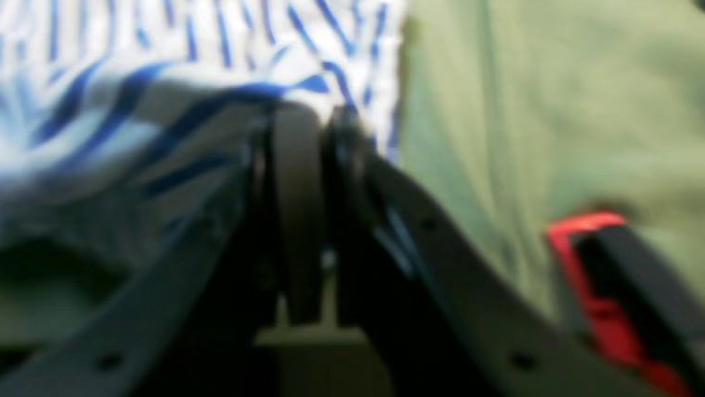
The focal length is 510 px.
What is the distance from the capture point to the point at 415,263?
7.6 cm

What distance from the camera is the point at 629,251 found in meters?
0.195

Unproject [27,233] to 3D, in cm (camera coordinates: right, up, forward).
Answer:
(-15.4, -1.7, 23.3)

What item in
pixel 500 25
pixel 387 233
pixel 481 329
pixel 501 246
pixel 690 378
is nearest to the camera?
pixel 481 329

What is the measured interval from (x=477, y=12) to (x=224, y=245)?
26.2 cm

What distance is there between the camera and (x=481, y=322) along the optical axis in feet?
0.214

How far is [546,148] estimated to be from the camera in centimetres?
25.3

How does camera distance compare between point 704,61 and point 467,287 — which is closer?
point 467,287

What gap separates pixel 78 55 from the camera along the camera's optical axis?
0.980 feet

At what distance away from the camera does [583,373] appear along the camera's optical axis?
0.059 metres

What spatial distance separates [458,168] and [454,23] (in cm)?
9.5

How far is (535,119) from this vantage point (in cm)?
26.1

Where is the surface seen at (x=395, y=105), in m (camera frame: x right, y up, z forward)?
(0.022, 0.050, 0.273)

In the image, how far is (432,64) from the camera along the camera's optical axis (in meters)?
0.283

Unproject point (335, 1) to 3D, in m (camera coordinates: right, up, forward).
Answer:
(-0.010, 0.116, 0.299)

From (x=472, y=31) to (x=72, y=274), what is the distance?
0.802 feet

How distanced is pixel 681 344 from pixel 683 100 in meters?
0.141

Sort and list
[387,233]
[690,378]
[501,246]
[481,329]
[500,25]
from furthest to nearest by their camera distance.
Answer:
[500,25]
[501,246]
[690,378]
[387,233]
[481,329]

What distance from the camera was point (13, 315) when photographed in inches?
9.30

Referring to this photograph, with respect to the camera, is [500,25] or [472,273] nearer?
[472,273]

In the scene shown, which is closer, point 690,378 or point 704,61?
point 690,378

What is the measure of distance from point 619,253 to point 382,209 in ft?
0.464

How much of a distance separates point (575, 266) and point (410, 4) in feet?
0.584
